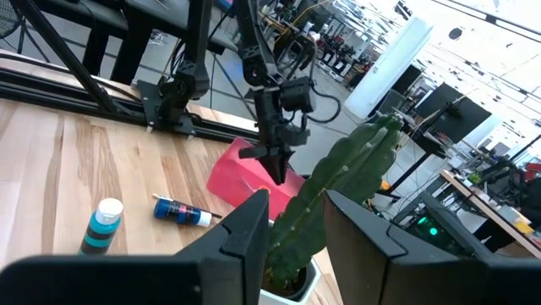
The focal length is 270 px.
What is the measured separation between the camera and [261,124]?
1.962ft

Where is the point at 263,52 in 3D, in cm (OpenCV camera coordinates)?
(-1.4, -20.7, 56.5)

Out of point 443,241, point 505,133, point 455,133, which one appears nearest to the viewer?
point 443,241

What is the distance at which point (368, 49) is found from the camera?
5.392 metres

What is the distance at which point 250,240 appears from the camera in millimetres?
66

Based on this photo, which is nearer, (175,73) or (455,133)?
(175,73)

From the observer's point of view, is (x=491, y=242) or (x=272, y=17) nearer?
(x=491, y=242)

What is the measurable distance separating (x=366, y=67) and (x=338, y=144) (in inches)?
226.52

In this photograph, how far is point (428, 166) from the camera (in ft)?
11.535

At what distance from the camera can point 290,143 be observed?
585 mm

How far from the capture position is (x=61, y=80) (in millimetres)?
619

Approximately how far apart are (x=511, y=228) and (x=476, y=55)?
3184 millimetres

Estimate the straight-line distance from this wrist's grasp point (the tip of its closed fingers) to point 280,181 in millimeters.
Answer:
527

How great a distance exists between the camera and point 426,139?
118.86 inches

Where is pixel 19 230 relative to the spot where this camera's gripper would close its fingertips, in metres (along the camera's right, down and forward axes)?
(-0.338, 0.082, 0.246)

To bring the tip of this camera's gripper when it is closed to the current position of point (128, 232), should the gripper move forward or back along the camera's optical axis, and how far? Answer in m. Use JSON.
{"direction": "forward", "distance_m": 0.327}

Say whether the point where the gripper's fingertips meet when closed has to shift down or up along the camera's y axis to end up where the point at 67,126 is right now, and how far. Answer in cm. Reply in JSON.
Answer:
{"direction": "up", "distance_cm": 7.1}

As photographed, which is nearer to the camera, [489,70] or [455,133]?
[455,133]

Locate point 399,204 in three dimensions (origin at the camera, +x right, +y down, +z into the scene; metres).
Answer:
(1.679, 0.662, 3.556)

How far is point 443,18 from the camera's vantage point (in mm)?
4645

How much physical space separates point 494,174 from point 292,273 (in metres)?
3.459

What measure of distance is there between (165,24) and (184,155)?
0.593 meters

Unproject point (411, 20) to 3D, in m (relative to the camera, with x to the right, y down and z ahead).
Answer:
(2.388, -2.244, 4.614)

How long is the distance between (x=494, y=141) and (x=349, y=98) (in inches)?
94.50

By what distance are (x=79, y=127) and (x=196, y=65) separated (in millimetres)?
274

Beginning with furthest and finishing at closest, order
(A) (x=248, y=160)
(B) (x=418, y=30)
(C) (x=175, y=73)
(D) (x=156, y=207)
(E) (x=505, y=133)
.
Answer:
(B) (x=418, y=30), (E) (x=505, y=133), (A) (x=248, y=160), (C) (x=175, y=73), (D) (x=156, y=207)

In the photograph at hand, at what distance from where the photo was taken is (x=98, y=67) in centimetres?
143.4
